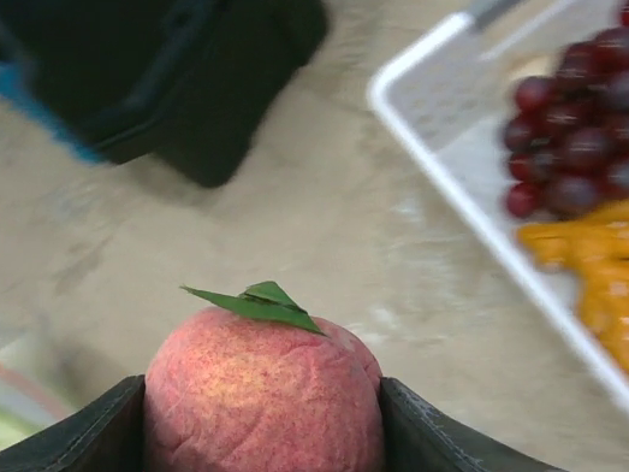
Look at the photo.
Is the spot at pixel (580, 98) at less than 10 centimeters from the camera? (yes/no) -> no
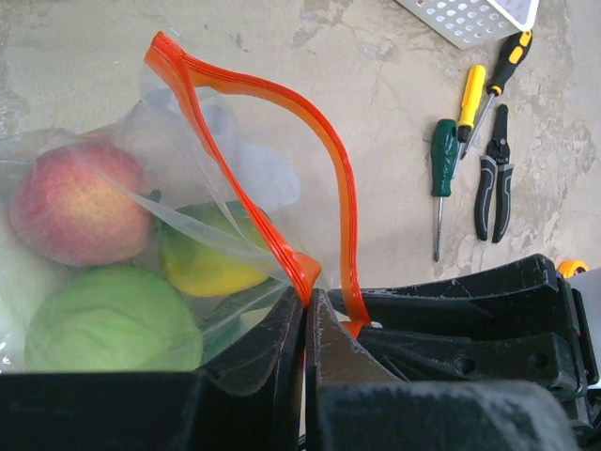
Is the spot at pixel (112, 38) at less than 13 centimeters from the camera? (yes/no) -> no
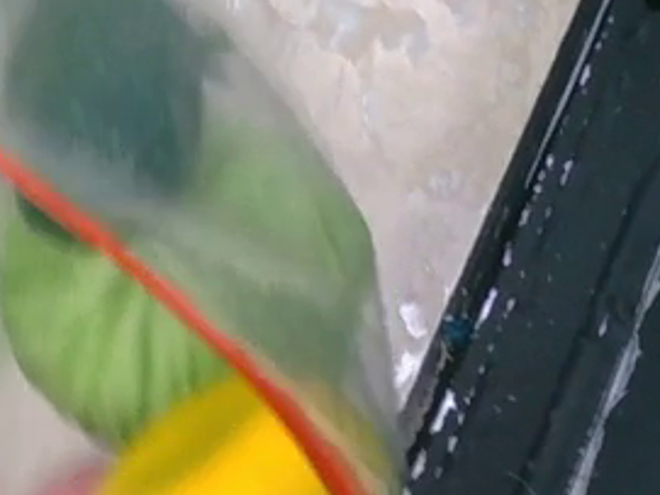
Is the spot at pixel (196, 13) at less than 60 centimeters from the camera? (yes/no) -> yes
